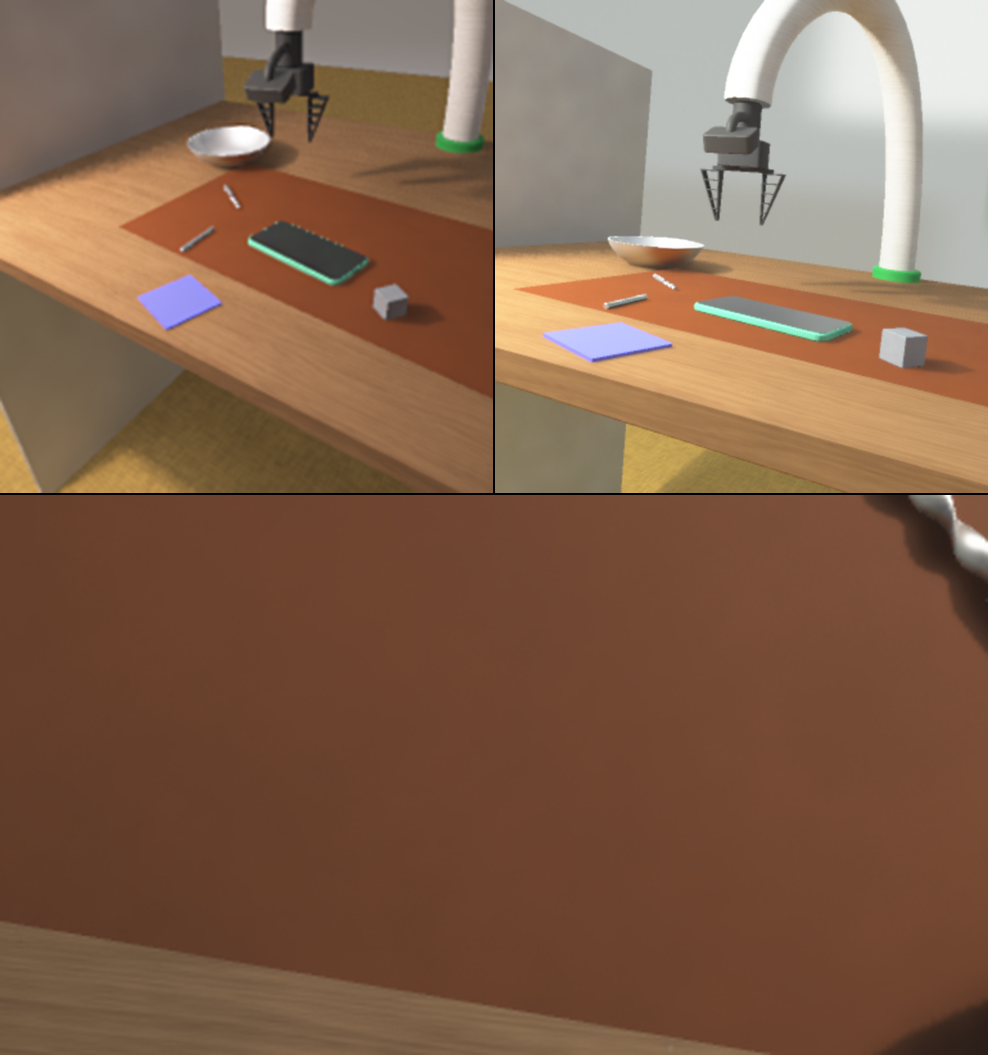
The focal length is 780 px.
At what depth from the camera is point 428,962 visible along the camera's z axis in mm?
217

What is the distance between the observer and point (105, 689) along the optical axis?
20.2 cm

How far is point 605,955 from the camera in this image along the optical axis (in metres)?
0.210

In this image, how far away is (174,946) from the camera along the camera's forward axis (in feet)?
0.737

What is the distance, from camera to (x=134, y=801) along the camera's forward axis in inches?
8.31

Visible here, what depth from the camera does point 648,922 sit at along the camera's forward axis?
205 mm

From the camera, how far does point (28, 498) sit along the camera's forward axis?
0.620 feet

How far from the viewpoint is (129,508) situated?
187 millimetres

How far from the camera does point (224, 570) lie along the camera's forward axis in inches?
7.42
